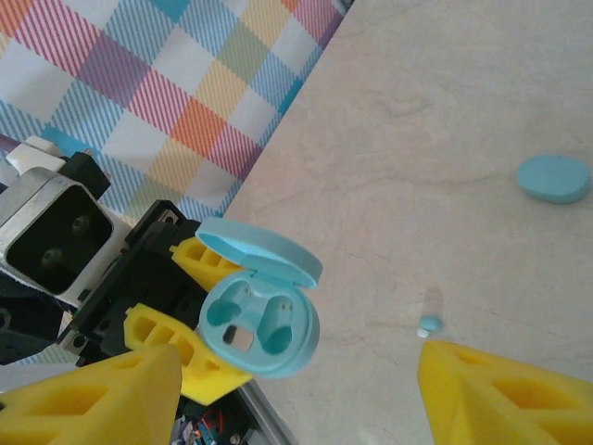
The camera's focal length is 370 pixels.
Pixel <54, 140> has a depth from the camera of 59.9 cm.
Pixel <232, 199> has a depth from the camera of 82.1 cm.
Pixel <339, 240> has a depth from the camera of 52.1 cm.
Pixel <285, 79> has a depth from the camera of 79.6 cm.
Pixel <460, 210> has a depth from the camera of 41.6 cm.
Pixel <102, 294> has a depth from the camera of 18.4 cm.
